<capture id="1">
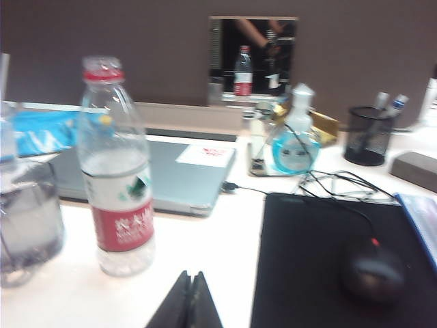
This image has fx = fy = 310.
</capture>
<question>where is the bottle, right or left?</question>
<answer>left</answer>
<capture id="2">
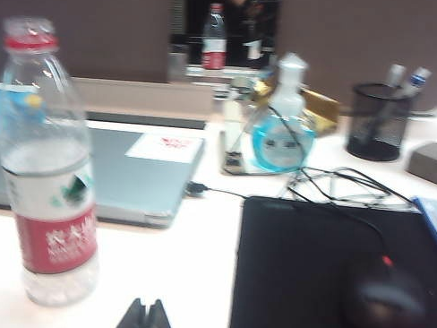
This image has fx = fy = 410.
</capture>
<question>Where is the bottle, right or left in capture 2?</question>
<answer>left</answer>
